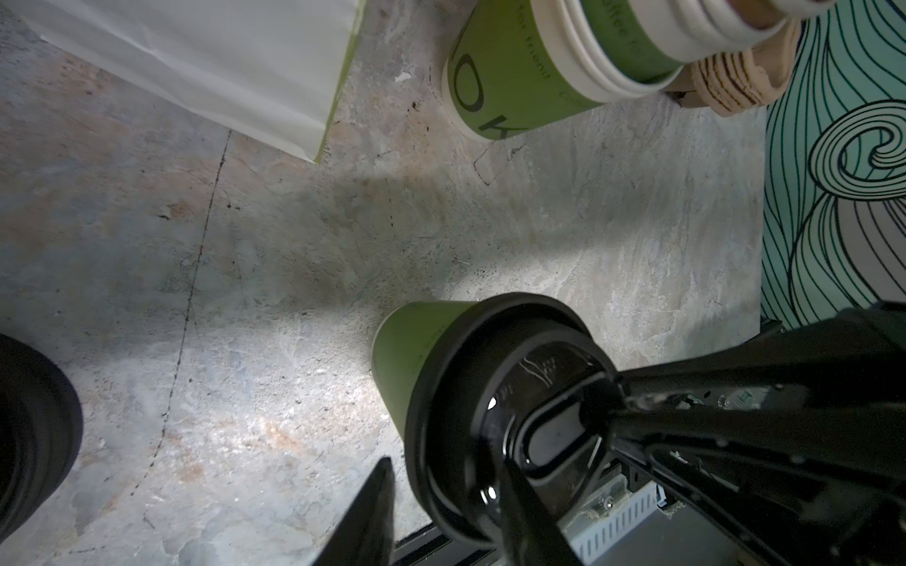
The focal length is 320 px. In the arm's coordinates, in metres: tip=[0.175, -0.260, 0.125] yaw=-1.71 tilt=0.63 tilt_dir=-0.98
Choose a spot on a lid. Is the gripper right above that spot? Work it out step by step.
Lid: at (490, 373)
Going straight down, the gripper lands at: (447, 468)
Gap right in the picture ≈ 0.014 m
Gap up in the picture ≈ 0.025 m
Picture right, in the arm's axes = (cos(yaw), sin(yaw)) = (cos(-1.71), sin(-1.71)) = (-0.139, -0.990)
Picture up, in the arm's axes = (-sin(yaw), cos(yaw)) = (0.990, -0.139)
Move = gap right × picture right + gap up × picture up = 0.014 × (-0.139, -0.990) + 0.025 × (0.990, -0.139) = (0.023, -0.017) m
Goal = tip + move = (0.175, -0.260) + (0.023, -0.017) = (0.198, -0.277) m
Distance to move = √(0.023² + (-0.017)²) = 0.029 m
Lined up (within 0.02 m)? 0.029 ≥ 0.02, so no
